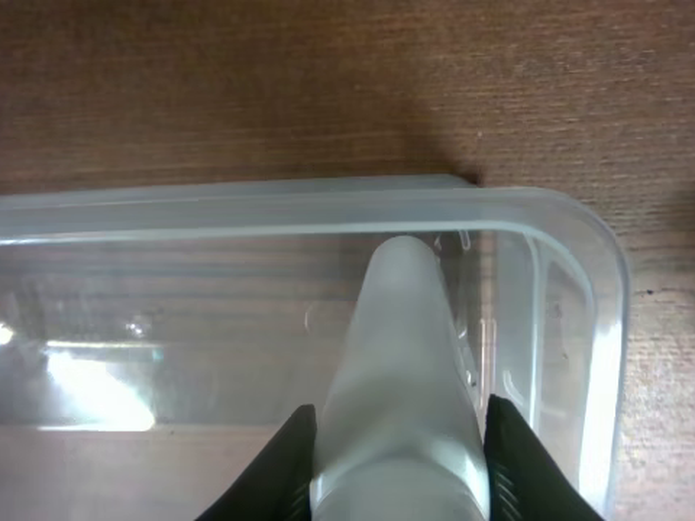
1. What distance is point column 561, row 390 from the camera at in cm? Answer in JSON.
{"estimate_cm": 19.2}
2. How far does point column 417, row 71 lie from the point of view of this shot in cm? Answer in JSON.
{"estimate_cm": 16.5}
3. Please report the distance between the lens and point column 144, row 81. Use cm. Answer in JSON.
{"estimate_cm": 18.0}
